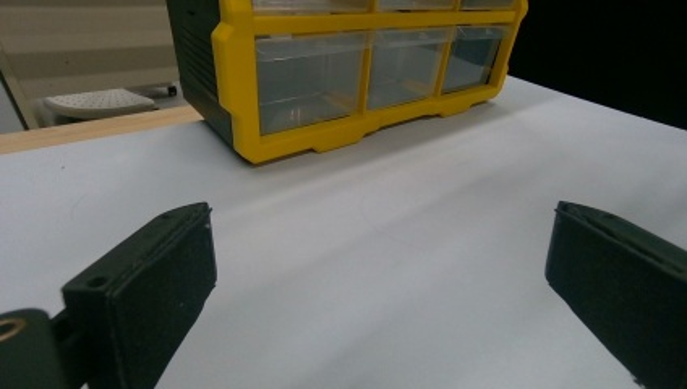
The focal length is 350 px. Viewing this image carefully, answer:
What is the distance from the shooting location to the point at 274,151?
0.303 m

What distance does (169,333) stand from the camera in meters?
0.072

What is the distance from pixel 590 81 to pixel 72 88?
1458mm

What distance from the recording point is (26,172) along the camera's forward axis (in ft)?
0.901

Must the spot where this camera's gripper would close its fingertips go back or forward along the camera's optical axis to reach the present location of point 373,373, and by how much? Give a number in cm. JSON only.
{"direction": "forward", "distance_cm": 5.3}

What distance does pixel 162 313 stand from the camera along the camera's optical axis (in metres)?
0.070

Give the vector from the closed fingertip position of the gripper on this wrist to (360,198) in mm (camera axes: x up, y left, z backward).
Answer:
(4, -4, -171)

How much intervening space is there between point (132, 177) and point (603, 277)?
0.308 m

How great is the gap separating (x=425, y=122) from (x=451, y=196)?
15.4 cm

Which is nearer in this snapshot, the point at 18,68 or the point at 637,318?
the point at 637,318

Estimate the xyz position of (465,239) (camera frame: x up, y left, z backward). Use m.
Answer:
(-0.032, -0.088, -0.254)

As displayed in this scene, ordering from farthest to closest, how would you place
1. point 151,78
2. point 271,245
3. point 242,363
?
point 151,78 → point 271,245 → point 242,363

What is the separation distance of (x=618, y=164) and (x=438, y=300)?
30.2 centimetres

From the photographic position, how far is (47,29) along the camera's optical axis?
3.215ft

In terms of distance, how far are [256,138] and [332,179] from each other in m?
0.071

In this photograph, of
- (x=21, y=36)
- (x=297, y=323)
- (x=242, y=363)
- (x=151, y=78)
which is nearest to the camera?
(x=242, y=363)

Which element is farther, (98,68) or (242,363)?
(98,68)

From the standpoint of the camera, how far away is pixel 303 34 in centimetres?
27.4

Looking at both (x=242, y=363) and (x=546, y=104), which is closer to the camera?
(x=242, y=363)

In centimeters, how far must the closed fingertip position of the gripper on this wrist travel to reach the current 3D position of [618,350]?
6.8

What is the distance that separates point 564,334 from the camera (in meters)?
0.193

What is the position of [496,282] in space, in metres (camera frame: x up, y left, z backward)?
(-0.055, -0.096, -0.221)

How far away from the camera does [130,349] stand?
61 mm

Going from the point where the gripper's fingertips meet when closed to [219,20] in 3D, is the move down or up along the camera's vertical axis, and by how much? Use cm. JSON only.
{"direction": "up", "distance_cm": 12.9}

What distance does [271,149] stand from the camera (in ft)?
0.985

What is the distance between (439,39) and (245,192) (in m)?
0.260

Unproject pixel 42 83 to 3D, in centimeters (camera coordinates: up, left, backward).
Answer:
(33.0, 89.1, -103.3)
